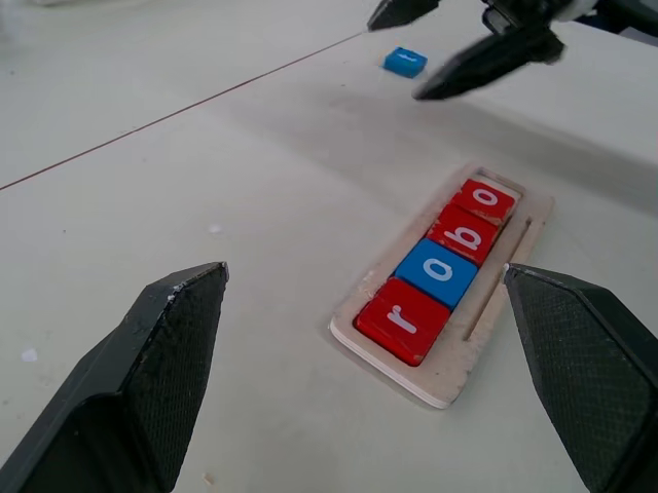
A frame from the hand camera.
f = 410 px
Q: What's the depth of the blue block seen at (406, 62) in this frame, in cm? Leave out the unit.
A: 34.9
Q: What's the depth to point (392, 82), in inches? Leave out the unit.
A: 13.4
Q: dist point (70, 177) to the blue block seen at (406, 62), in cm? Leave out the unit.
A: 27.4
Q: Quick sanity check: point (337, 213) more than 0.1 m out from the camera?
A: yep
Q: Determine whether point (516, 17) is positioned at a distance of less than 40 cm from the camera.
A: yep
